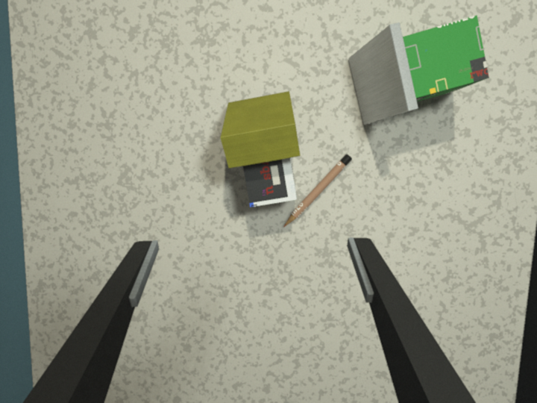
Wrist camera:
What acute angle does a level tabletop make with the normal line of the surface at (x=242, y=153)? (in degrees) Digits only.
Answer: 63
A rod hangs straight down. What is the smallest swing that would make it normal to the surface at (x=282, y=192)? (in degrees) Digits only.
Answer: 0
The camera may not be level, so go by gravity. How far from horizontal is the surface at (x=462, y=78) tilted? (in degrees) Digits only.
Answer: 0
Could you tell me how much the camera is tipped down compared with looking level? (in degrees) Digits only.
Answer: 81
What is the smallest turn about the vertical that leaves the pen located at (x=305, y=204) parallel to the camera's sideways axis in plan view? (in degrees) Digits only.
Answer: 48
